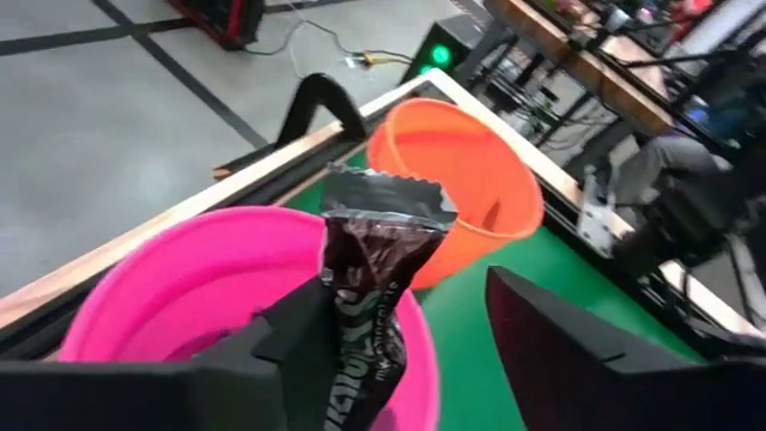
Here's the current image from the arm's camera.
the pink bucket at 180,287 offset above or below gripper aim (wrist camera)	0.044m down
lateral gap from the fingertips to the pink bucket at 180,287	0.114m to the left
the pink bucket at 180,287 depth along approach from fingertips	0.074m
L/R of the dark brown wrapped candy at 374,278 w.r.t. gripper	Left
